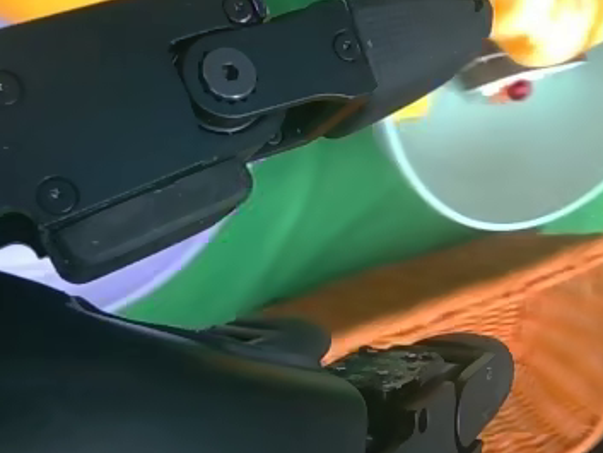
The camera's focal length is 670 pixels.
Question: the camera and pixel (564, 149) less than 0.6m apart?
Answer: yes

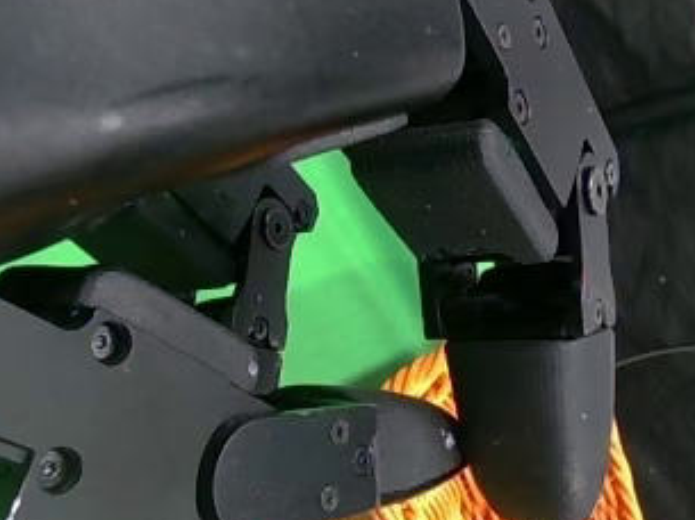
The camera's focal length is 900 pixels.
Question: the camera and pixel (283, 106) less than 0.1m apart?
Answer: yes

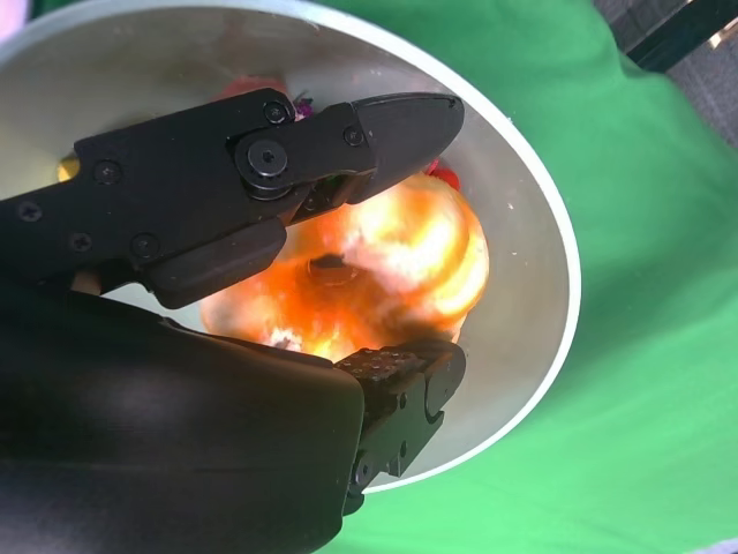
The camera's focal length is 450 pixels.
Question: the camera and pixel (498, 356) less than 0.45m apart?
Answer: yes

